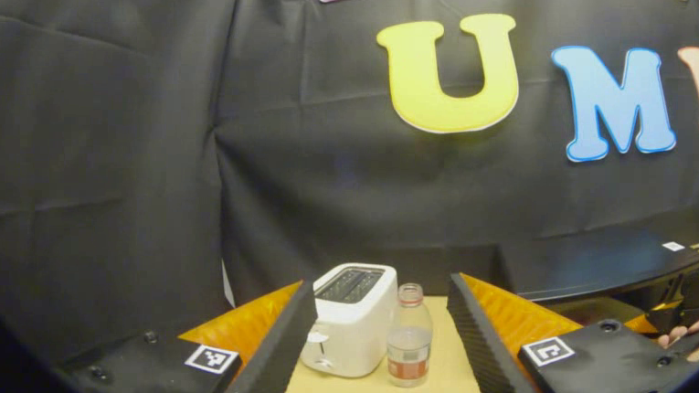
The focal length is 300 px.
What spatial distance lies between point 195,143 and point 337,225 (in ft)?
1.472

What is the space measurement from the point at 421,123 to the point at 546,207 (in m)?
0.370

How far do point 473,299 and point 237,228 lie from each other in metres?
0.788

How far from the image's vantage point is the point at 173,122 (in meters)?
0.635

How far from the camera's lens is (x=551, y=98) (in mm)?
520

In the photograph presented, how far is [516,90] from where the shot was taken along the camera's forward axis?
539mm

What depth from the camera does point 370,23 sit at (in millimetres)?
671

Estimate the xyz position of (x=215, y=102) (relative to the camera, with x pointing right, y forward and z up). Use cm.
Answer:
(-40.7, 76.3, 29.9)

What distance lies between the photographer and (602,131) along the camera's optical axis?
0.480 m

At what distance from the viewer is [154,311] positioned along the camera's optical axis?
55.6 cm

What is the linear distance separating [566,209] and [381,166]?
45.9 centimetres

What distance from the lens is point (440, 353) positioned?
46.4 cm

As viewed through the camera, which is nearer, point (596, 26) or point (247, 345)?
point (247, 345)

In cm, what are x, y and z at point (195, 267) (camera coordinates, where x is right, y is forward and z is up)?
(-40.3, 67.9, -22.6)

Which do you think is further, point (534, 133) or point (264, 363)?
point (534, 133)

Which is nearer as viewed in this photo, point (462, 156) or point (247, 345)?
point (247, 345)

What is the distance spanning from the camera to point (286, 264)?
80.5 cm

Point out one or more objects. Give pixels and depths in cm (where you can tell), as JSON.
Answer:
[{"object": "small clear bottle", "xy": [410, 335]}, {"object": "white toaster", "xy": [351, 319], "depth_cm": 38.3}]
